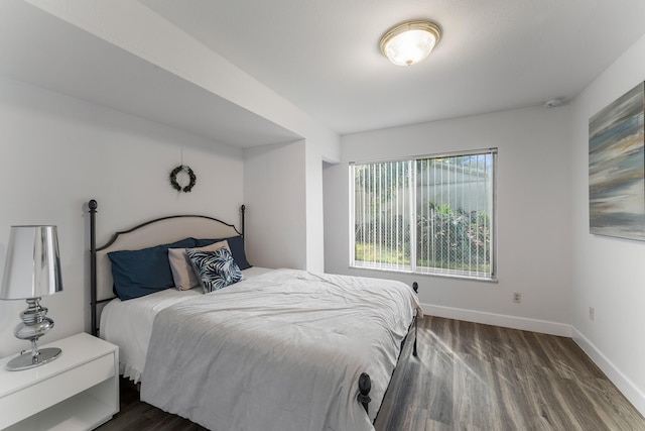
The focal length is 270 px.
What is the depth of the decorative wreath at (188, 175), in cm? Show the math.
Edges: (182, 164), (182, 192)
True size ≈ 29.2 cm
Size in the image = 192 - 164 = 28 px
Depth = focal length · true size / size in the image = 270 · 29.2 / 28 = 281.6 cm
